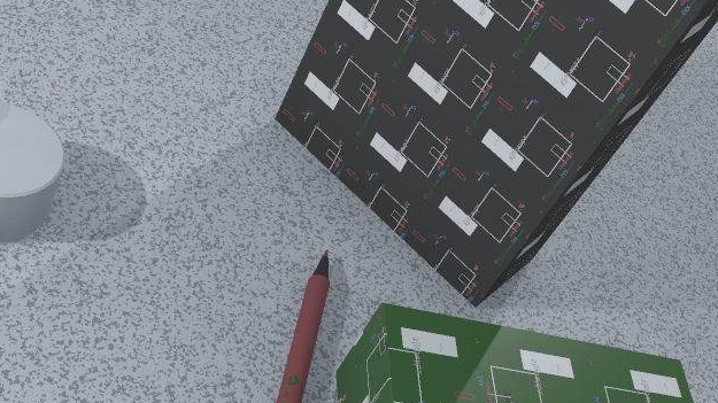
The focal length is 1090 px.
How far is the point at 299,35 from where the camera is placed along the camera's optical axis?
69.1cm

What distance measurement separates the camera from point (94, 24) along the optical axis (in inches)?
24.59

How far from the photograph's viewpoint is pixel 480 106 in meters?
0.534

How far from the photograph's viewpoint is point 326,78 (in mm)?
591

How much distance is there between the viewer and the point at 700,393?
612 millimetres

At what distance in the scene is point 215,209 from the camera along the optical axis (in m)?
0.565

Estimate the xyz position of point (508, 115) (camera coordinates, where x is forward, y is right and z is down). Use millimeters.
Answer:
(526, 72, -42)

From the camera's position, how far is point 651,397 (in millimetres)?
509

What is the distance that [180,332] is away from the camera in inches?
19.94

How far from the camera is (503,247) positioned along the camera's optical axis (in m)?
0.560

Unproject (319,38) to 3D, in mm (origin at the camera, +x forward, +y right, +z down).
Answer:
(583, -21, -87)
